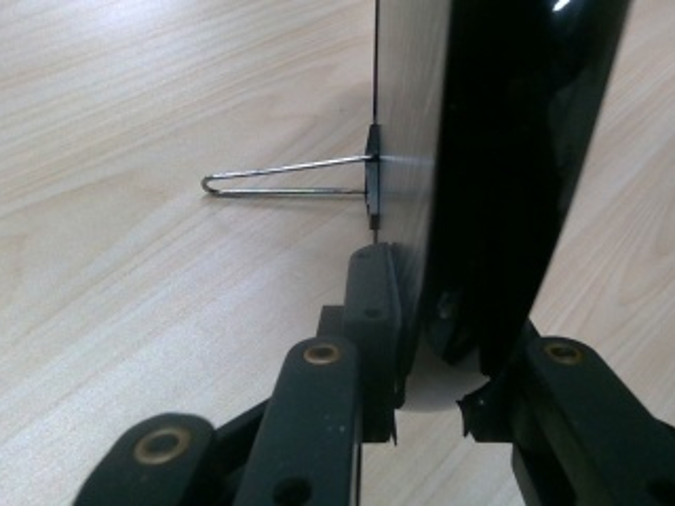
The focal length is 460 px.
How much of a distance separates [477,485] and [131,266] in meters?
0.157

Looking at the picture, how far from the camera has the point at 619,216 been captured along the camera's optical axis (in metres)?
0.236

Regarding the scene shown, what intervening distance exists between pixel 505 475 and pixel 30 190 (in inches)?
8.54

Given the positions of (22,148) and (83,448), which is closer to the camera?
(83,448)

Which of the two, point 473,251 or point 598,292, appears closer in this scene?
point 473,251

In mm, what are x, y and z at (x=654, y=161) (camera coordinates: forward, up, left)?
(258, 55, -190)

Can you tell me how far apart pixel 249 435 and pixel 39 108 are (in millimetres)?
199

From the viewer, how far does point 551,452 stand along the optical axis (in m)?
0.065

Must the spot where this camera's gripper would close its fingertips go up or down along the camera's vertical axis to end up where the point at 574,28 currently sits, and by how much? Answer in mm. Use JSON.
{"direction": "up", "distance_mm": 28}

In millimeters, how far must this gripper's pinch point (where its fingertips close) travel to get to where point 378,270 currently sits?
22

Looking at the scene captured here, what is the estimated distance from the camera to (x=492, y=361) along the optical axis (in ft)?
0.215

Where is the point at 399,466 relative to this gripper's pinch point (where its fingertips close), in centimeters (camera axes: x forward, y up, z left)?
(5.6, -7.2, -0.5)

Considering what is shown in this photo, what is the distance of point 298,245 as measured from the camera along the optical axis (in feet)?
0.651

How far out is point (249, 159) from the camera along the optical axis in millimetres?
212

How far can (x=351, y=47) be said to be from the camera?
0.252m

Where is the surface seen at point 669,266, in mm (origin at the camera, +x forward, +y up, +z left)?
(227, -7, -176)

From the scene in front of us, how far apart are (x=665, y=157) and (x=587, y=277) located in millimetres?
113

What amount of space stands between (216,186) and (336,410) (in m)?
0.160

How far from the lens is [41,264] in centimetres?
17.8

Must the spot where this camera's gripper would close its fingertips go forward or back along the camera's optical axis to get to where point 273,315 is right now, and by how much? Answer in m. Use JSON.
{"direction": "forward", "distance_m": 0.072}

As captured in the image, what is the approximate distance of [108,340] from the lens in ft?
0.562

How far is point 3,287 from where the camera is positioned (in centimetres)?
17.3

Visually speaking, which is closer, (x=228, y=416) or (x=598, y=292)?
(x=228, y=416)

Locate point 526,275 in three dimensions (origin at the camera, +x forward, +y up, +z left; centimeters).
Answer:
(5.5, -0.3, -2.3)

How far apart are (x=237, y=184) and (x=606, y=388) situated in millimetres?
173

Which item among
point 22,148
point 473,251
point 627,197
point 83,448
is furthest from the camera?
point 627,197

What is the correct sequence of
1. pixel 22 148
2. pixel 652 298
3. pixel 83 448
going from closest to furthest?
pixel 83 448 → pixel 22 148 → pixel 652 298
